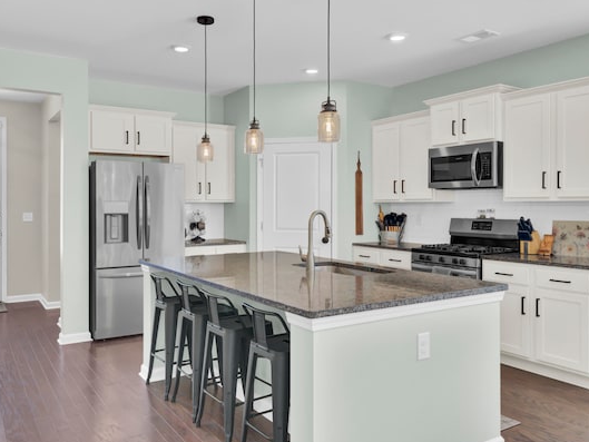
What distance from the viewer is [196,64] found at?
5.13m

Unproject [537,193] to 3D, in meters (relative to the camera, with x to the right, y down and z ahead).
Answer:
(1.99, -0.23, 4.30)

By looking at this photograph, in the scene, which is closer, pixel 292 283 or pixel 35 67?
pixel 292 283

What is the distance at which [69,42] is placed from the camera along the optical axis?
14.5ft

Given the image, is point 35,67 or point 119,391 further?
point 35,67

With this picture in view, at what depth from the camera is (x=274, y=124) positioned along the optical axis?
19.6 feet

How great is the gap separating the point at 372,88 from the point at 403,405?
14.2 ft

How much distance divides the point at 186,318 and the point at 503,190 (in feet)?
9.80

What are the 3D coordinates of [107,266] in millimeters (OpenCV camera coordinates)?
(-1827, 446, 5012)

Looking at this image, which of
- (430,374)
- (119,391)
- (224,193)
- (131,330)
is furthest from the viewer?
(224,193)

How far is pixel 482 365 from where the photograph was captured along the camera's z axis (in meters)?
2.69

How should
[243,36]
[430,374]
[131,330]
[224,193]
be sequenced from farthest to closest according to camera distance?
[224,193], [131,330], [243,36], [430,374]

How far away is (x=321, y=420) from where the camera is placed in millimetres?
2139

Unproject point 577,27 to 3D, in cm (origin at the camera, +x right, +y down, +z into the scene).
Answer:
(219, -150, 408)

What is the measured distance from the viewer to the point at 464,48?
462 centimetres

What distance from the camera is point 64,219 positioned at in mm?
4873

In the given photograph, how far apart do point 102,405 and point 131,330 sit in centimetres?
184

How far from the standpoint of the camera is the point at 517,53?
477cm

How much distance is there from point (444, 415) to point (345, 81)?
4089mm

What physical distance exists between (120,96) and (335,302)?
4.59 m

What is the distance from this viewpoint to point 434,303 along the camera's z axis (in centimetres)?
246

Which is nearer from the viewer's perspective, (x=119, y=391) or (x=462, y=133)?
(x=119, y=391)

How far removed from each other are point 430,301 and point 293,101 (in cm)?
400
